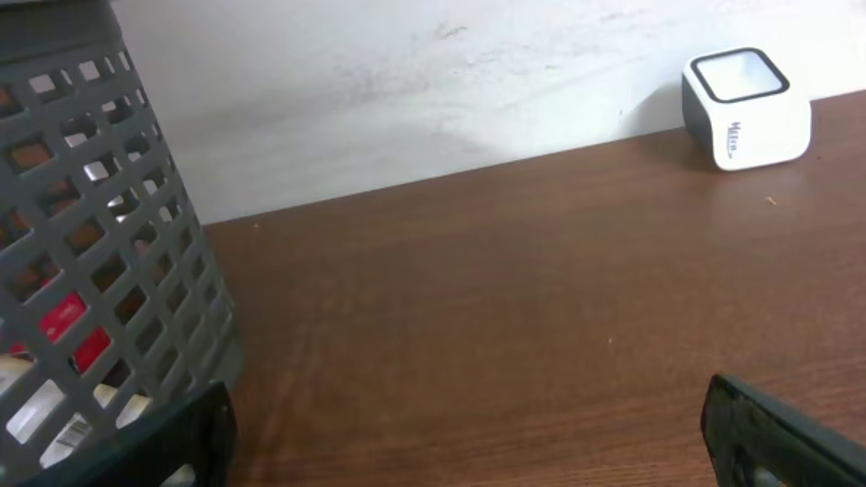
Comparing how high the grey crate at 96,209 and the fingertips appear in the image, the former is higher.
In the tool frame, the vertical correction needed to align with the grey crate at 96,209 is 2.7 cm down.
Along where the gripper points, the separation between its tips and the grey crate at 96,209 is 16.3 cm.
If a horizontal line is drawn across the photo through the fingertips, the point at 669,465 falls below it.
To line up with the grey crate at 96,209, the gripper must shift left.
